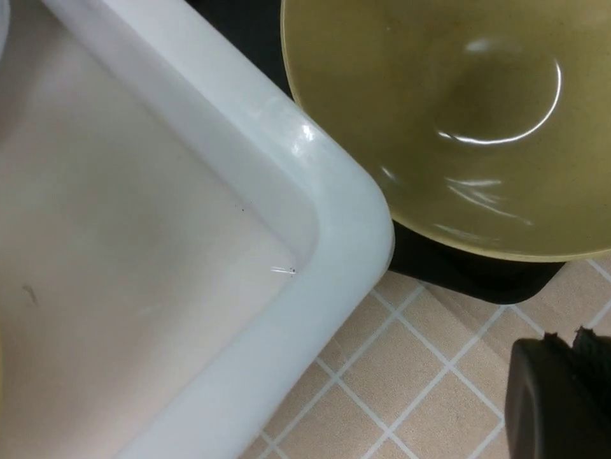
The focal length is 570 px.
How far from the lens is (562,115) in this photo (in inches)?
12.14

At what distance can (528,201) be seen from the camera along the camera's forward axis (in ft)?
0.923

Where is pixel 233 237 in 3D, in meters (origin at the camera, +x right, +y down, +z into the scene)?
(-0.040, 0.005, 0.328)

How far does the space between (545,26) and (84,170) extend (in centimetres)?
27.6

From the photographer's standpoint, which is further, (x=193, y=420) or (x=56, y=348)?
(x=56, y=348)

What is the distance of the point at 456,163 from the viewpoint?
311 millimetres

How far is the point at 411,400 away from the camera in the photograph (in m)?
0.301

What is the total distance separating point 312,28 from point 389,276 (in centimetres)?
13.5

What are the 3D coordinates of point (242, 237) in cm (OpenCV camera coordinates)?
(-3.6, 0.5, 32.7)

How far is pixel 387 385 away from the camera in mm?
304

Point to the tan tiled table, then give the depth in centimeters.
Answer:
(418,382), 30.2 centimeters

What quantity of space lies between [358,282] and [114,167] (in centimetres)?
21.5

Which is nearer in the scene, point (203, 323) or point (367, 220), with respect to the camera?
point (367, 220)

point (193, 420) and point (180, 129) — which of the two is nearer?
point (193, 420)

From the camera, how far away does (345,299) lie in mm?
176

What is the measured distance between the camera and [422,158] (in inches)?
12.04

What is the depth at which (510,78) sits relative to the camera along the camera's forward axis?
323 millimetres

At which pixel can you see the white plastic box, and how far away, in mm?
[342,242], 179 mm

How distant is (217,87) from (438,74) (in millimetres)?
174
